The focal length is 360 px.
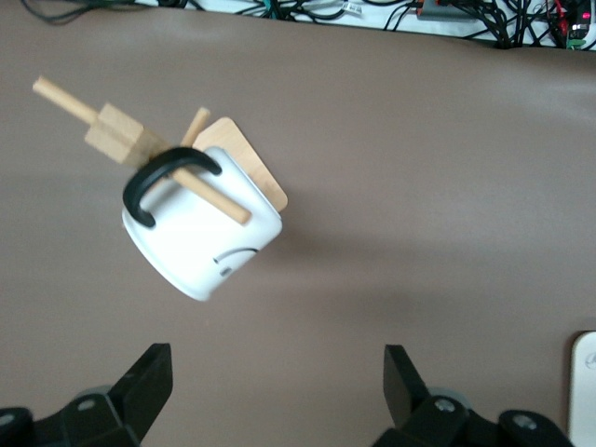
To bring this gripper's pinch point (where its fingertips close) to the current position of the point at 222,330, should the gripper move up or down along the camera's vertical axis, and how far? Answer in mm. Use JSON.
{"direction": "down", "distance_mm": 92}

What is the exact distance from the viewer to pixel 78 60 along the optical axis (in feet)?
1.736

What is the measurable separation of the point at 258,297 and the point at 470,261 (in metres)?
0.335

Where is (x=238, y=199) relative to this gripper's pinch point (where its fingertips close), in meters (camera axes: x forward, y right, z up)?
(0.076, -0.031, 0.081)

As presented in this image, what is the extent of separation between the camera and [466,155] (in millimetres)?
564

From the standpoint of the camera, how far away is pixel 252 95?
21.42 inches

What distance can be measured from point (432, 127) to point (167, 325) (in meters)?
0.506

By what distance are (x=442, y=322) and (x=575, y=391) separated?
0.240 m

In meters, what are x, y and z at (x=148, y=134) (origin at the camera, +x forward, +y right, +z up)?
(0.213, -0.090, 0.055)

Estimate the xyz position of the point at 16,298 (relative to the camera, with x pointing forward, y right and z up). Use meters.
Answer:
(0.523, -0.417, -0.104)

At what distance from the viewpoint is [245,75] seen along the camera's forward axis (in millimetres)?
543

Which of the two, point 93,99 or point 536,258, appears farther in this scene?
point 536,258

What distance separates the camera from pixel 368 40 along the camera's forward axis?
0.555 m

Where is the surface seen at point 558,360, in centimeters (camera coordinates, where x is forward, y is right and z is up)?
(57.2, 41.2, -21.4)

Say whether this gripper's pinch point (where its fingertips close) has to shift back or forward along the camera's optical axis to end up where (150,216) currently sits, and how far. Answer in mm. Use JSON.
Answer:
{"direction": "forward", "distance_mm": 78}

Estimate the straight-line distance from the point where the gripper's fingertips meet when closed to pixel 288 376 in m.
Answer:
0.417

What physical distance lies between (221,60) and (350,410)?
1.867 feet

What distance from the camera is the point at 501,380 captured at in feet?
1.860

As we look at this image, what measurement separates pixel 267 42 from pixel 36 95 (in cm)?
35.0

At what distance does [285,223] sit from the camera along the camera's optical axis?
54.7cm

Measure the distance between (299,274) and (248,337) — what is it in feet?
0.402

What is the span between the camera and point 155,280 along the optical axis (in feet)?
1.757

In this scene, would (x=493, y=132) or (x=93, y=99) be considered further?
(x=493, y=132)

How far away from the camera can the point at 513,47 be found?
1.869 feet
